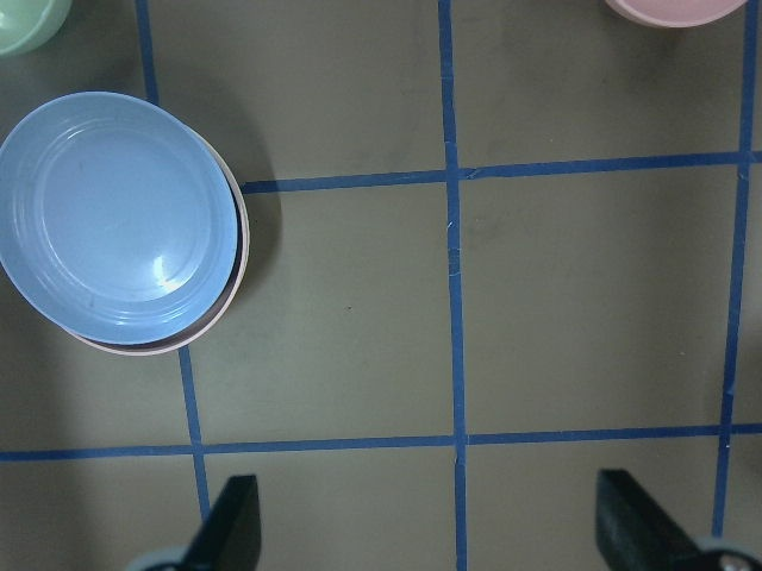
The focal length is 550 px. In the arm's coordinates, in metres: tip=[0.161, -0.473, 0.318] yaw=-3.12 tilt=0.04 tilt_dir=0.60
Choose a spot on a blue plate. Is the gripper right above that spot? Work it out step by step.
Blue plate: at (120, 228)
Spot straight below the gripper: (413, 305)
Error right in the image ≈ -0.247 m
Error up in the image ≈ 0.073 m
Image right, in the arm's axes = (cos(yaw), sin(yaw)) = (cos(-3.12), sin(-3.12)) = (-1.000, -0.022)
Image up, in the arm's axes = (-sin(yaw), cos(yaw)) = (0.022, -1.000)
Move = error right × image right + error up × image up = -0.247 × (-1.000, -0.022) + 0.073 × (0.022, -1.000) = (0.249, -0.068) m
Target = tip + move = (0.161, -0.473) + (0.249, -0.068) = (0.410, -0.541) m
Length of the move = √(0.249² + (-0.068)²) = 0.258 m
Lined up (within 0.02 m)? 0.258 ≥ 0.02, so no
